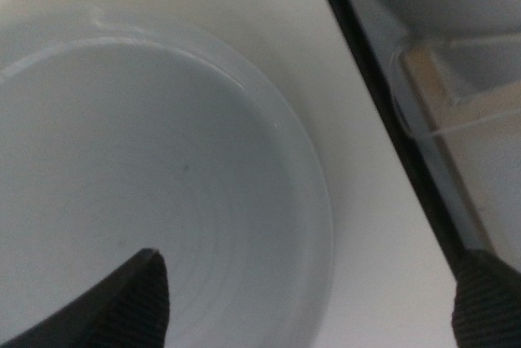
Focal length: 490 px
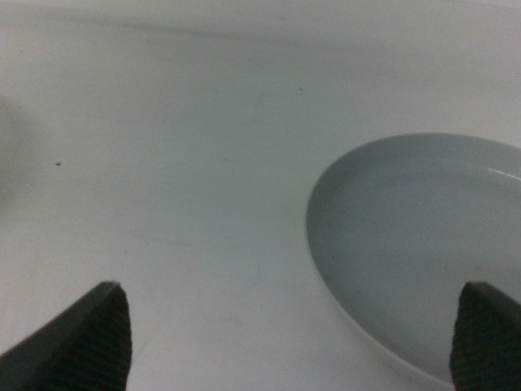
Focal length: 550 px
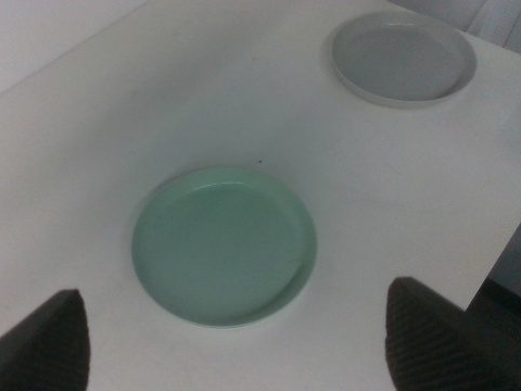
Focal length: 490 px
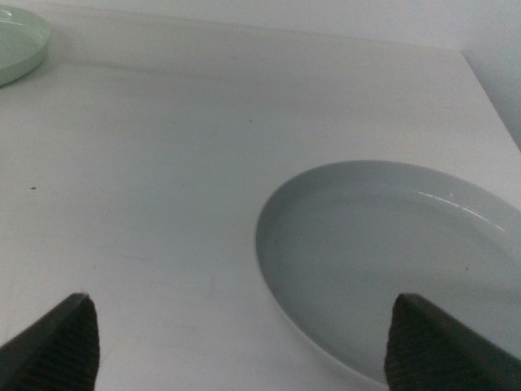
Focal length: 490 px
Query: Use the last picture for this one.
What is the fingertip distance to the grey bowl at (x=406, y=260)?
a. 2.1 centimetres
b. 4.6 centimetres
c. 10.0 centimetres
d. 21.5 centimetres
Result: d
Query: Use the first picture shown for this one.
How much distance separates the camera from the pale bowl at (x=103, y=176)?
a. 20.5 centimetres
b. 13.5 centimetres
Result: a
